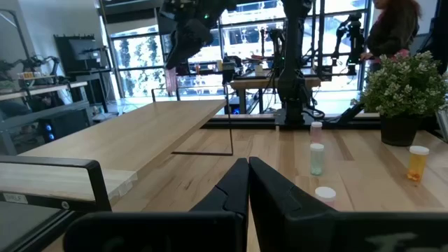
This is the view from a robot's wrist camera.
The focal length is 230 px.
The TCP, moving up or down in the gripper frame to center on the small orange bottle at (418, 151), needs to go 12 cm down.
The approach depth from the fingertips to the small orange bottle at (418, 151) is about 27 cm.
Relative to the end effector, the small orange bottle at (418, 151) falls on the right.
